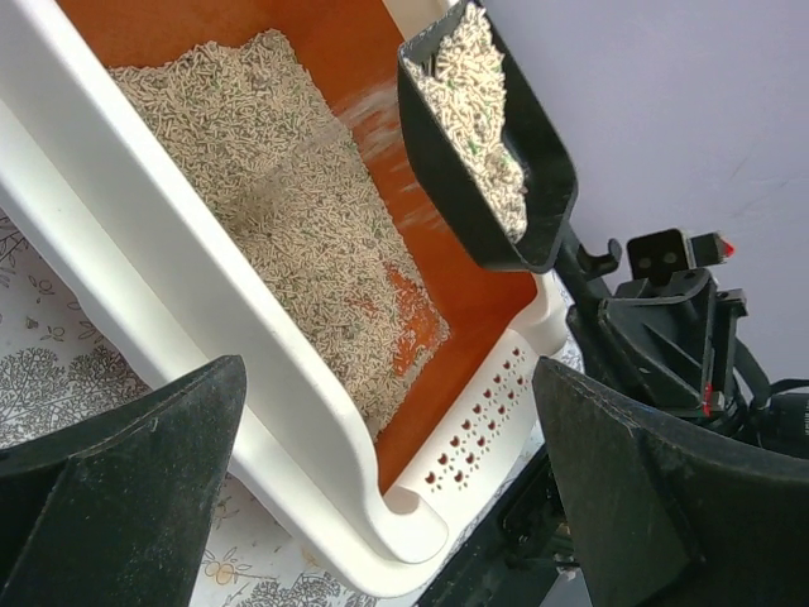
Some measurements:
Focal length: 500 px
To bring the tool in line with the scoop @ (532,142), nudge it right.
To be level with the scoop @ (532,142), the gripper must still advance 157 millimetres.
